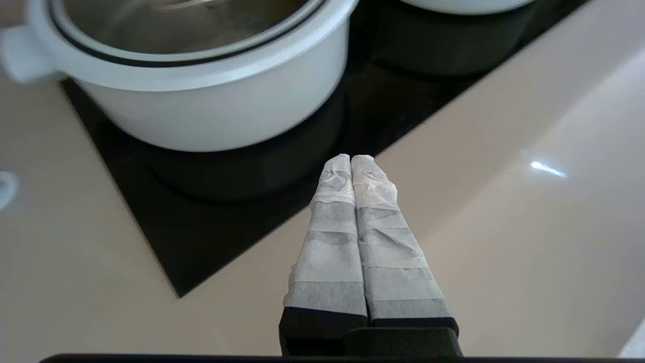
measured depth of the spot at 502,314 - 287 millimetres
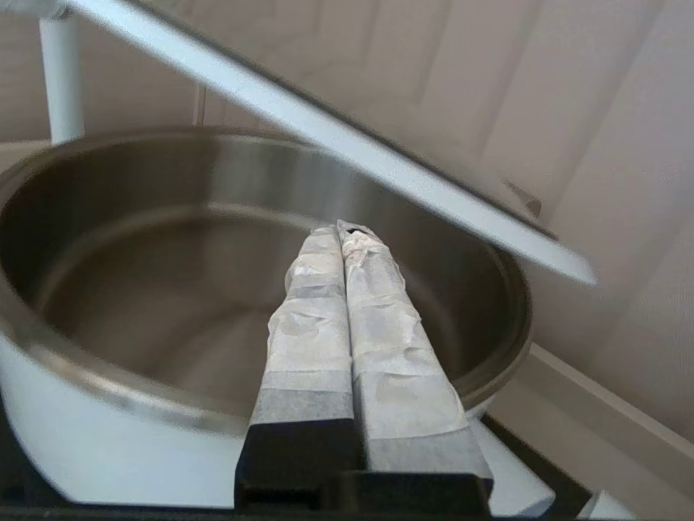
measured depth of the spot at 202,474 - 171 millimetres
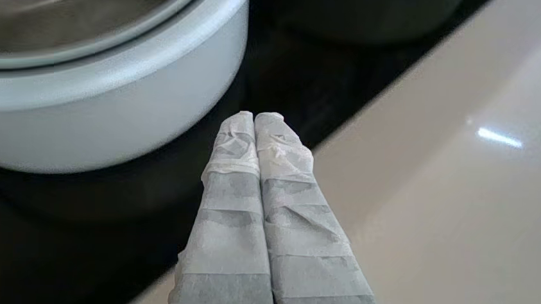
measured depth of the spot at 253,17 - 448 millimetres
